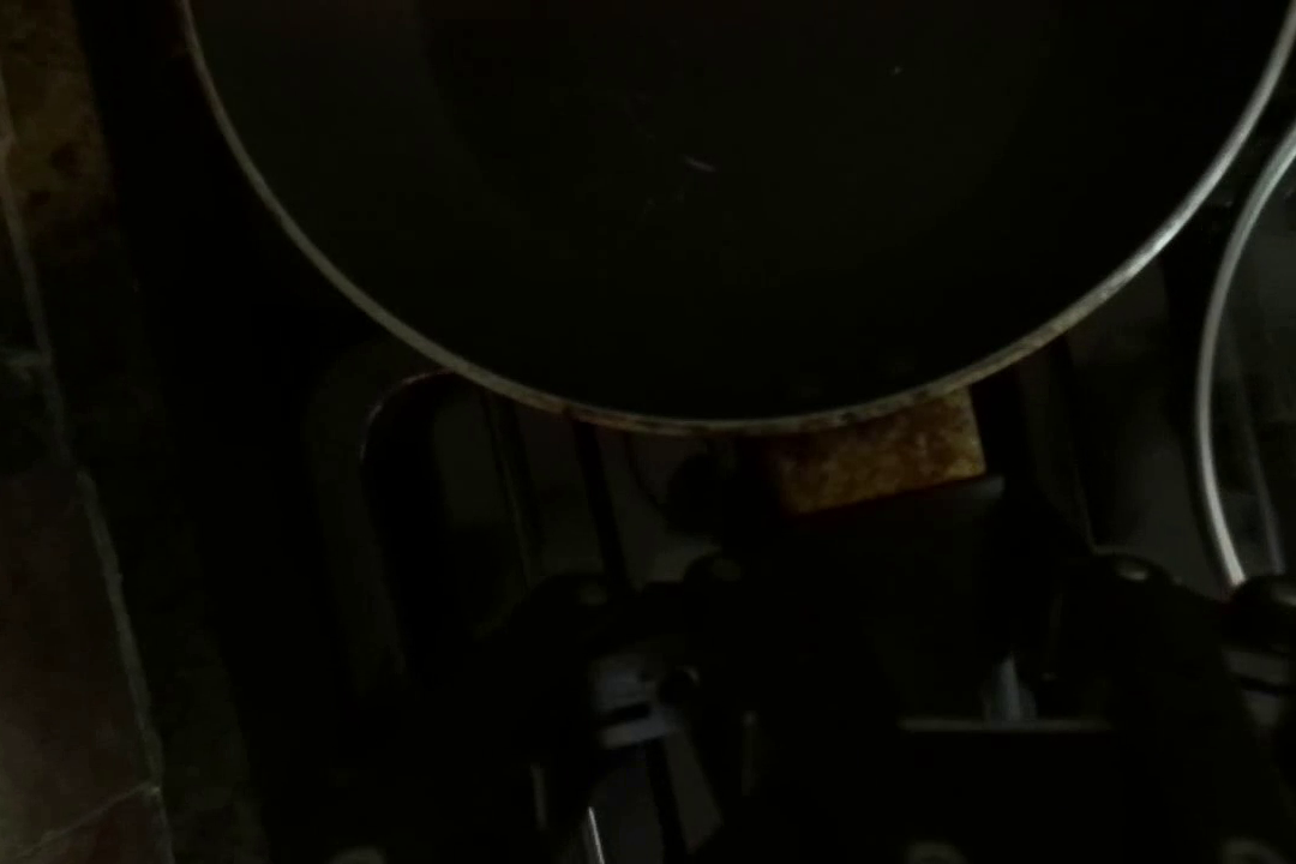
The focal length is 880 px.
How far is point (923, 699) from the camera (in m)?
0.14
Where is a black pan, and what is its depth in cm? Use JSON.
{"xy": [717, 214], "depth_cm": 18.3}
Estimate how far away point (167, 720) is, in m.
0.27
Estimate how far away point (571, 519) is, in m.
0.24
